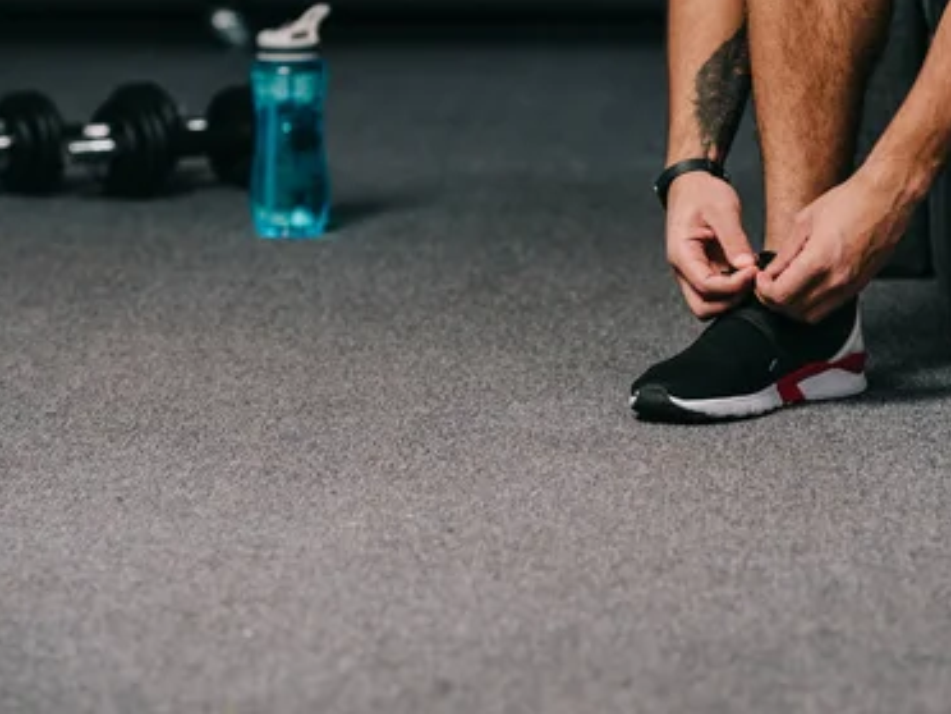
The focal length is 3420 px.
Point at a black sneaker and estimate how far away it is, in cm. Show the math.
Pixel: (755, 367)
Opposite edges: (630, 397), (862, 341)
Size in pixels = √((862 − 630)² + (397 − 341)²) = 239 px
Physical size ≈ 21.9 cm
Distance = focal length × physical size ÷ size in pixels = 3420 × 21.9 ÷ 239 = 313.4 cm
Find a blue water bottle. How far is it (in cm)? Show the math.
Pixel: (290, 131)
Opposite edges: (287, 236), (295, 21)
Size in pixels = √((295 − 287)² + (236 − 21)²) = 215 px
Physical size ≈ 26.8 cm
Distance = focal length × physical size ÷ size in pixels = 3420 × 26.8 ÷ 215 = 426.3 cm
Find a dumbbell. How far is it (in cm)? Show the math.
Pixel: (164, 139)
Opposite edges: (65, 149), (254, 129)
Size in pixels = √((254 − 65)² + (149 − 129)²) = 190 px
Physical size ≈ 25.0 cm
Distance = focal length × physical size ÷ size in pixels = 3420 × 25.0 ÷ 190 = 450.0 cm
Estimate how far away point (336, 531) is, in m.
2.763
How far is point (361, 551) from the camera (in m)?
2.711
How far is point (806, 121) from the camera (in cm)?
319.8
